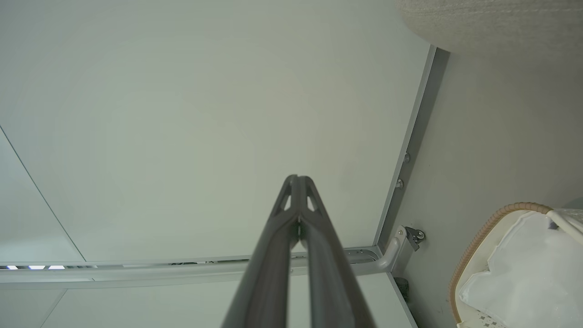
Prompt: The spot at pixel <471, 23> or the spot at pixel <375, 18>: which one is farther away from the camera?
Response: My answer is the spot at pixel <375, 18>.

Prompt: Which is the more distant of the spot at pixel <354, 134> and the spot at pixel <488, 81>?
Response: Farther: the spot at pixel <354, 134>

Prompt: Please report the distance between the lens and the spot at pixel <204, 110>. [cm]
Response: Approximately 59.5 cm.

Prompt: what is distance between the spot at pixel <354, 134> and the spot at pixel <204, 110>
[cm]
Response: Just about 43.3 cm.

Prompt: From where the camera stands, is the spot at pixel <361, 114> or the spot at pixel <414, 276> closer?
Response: Going with the spot at pixel <361, 114>.

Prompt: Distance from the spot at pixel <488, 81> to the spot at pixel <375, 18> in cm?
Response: Somewhere around 29.6 cm.

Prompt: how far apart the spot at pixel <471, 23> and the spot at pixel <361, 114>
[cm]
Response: 45.3 cm

